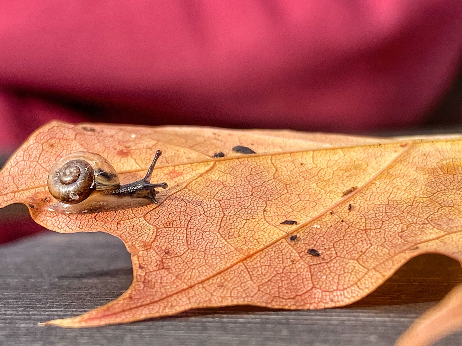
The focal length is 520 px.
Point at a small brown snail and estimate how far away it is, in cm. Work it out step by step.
Location: (96, 185)
Opposite edges: (48, 182), (165, 188)
Size in the image = sqrt((165 - 48)^2 + (188 - 182)^2) = 117 px
True size: about 1.3 cm
Depth = focal length * true size / size in the image = 520 * 1.3 / 117 = 5.8 cm
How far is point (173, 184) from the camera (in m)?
0.057
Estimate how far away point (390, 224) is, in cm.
5.0
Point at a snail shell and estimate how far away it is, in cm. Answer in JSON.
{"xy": [80, 177], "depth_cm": 5.8}
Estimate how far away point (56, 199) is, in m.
0.055
